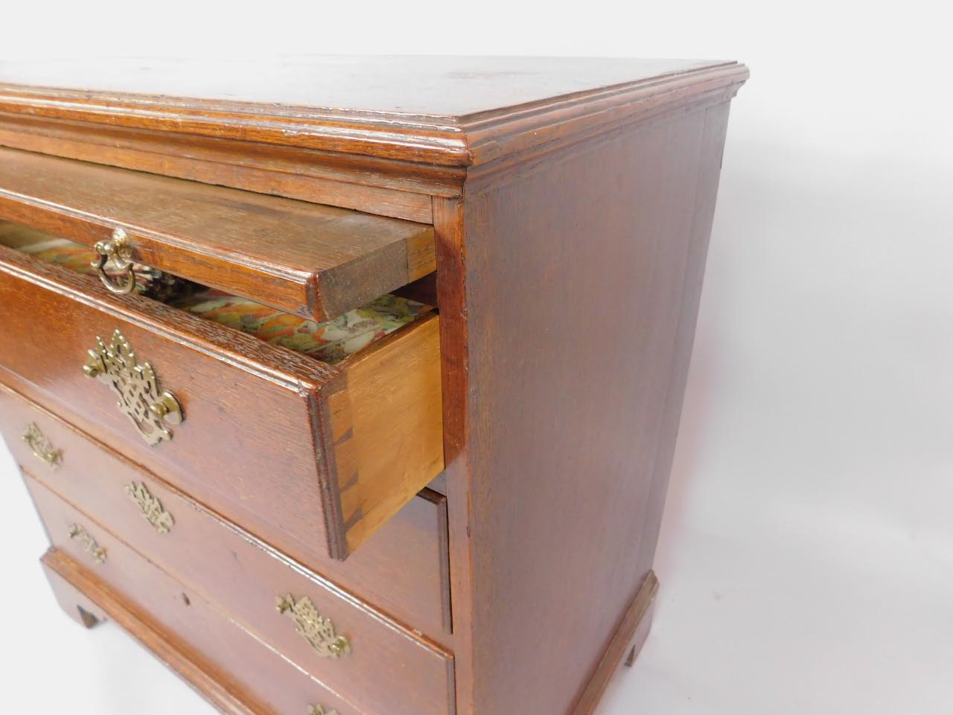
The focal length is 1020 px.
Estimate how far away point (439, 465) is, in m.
0.65
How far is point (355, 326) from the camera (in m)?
0.62
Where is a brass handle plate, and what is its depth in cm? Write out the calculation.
Location: (135, 388)
Edges: (96, 336), (172, 438)
Size in the image = √((172 − 96)² + (438 − 336)²) = 127 px
Physical size ≈ 8.0 cm
Depth = focal length × physical size / size in the image = 1020 × 8.0 / 127 = 64.3 cm
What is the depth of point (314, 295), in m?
0.52
